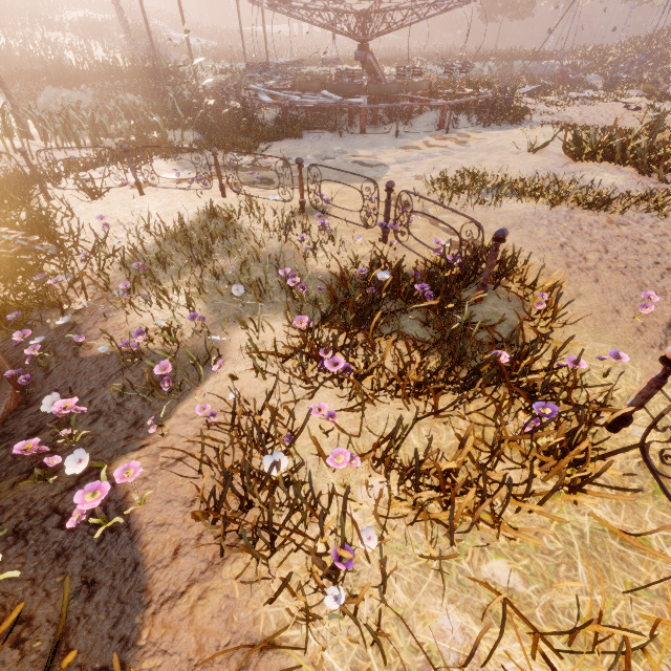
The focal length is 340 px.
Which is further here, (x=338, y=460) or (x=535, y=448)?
(x=535, y=448)

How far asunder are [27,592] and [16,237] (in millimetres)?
5357

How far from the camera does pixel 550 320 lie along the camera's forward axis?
3783mm

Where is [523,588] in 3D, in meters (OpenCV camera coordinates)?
(1.02, 1.38, 1.82)

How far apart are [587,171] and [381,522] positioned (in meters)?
10.1

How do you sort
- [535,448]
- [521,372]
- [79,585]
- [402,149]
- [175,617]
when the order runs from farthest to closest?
[402,149] → [521,372] → [535,448] → [79,585] → [175,617]

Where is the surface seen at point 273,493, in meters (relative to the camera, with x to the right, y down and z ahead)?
(-0.43, 1.08, 2.30)

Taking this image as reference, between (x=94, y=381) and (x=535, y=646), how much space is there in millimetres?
4472

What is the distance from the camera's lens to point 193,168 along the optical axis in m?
9.24

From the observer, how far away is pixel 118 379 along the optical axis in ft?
12.7

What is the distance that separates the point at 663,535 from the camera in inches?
84.9

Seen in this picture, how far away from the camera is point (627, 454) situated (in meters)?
2.65

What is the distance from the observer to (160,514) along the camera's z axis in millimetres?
2383

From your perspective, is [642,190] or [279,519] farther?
[642,190]

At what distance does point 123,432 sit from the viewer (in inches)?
126

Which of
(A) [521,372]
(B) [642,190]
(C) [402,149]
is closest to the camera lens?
(A) [521,372]

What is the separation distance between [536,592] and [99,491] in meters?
2.63

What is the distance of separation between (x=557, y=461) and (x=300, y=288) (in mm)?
3168

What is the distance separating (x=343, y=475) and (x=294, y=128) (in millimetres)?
13150

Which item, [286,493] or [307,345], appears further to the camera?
[307,345]

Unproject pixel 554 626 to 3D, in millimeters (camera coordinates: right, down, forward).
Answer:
(1092, 1453, 1676)

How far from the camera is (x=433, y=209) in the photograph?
22.3 ft

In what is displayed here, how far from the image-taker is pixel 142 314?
477 centimetres
